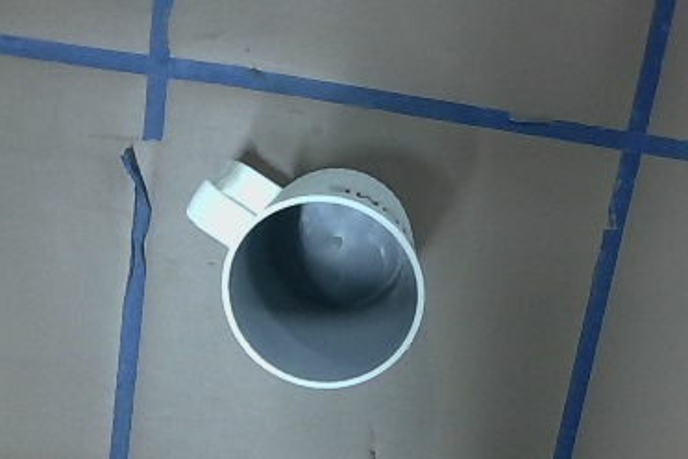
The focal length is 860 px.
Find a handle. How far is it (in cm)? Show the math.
Pixel: (224, 208)
Edges: (208, 181), (254, 219)
Apparent span = √((254 − 208)² + (219 − 181)²) = 60 px
Real span ≈ 2.6 cm
Depth = focal length × real span / apparent span = 860 × 2.6 / 60 = 37.3 cm
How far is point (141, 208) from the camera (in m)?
0.44
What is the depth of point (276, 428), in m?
0.47
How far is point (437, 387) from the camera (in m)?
0.47
